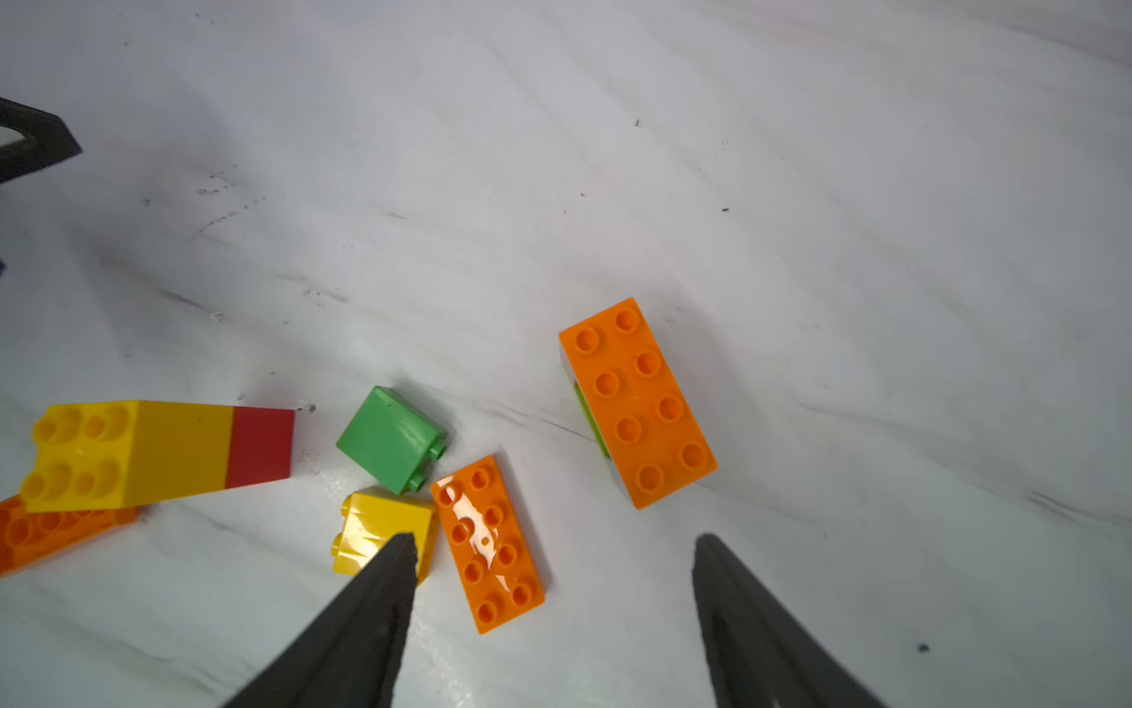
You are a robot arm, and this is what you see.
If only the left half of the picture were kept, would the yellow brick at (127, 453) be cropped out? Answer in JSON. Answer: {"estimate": "no"}
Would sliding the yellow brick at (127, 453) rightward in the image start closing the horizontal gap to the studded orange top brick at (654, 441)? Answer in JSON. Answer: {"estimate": "yes"}
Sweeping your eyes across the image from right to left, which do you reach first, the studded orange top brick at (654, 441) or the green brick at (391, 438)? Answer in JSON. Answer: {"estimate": "the studded orange top brick"}
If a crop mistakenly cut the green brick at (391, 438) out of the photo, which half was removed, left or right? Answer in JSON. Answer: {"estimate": "left"}
